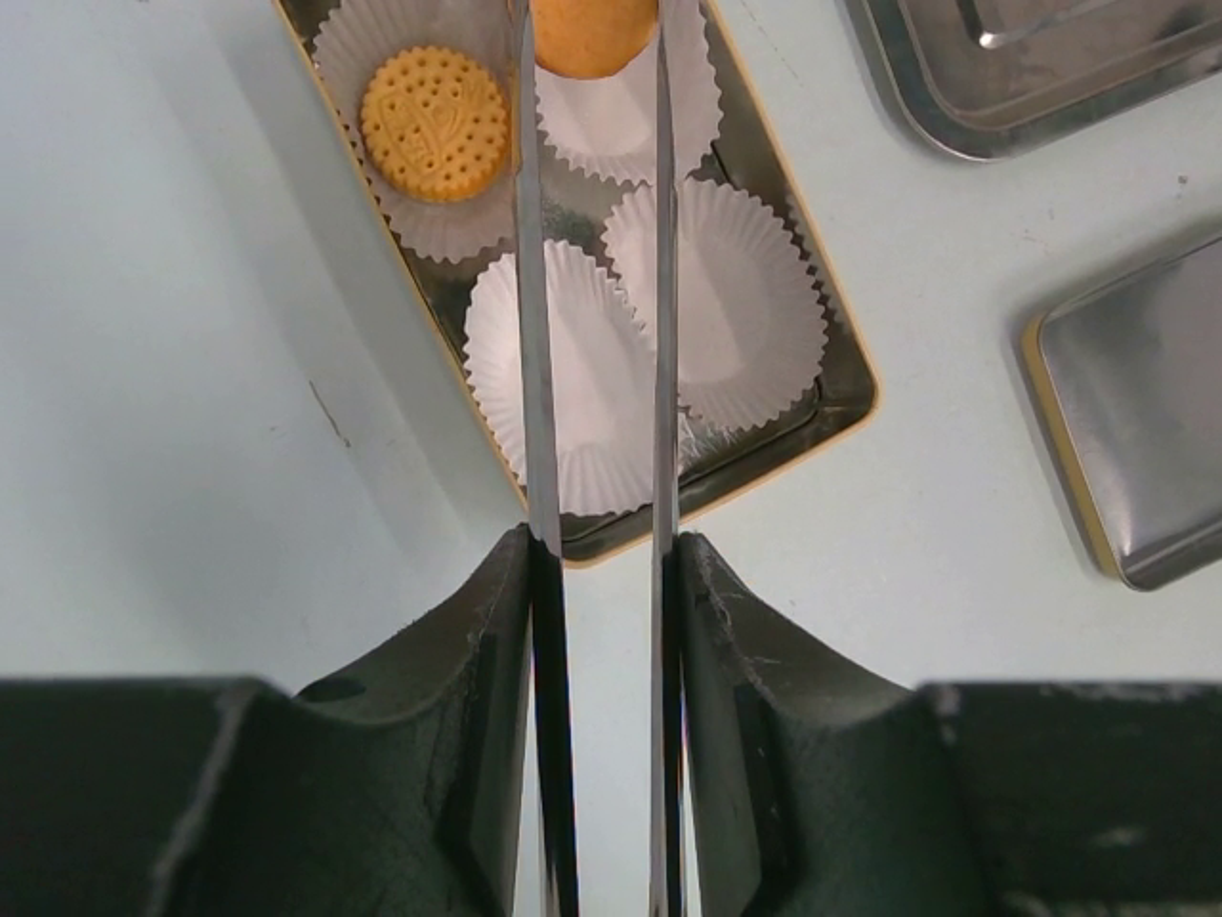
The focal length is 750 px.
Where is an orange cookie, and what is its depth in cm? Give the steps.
Pixel: (434, 115)
Edge pixels: (435, 48), (435, 201)
Span in pixels = 201 - 48 = 153 px
Physical span: about 4.8 cm
Distance = focal length * physical span / span in pixels = 750 * 4.8 / 153 = 23.5 cm
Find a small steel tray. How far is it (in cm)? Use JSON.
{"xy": [722, 463], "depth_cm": 24.4}
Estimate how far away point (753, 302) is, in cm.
25.3
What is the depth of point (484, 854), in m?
0.085
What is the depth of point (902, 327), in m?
0.280
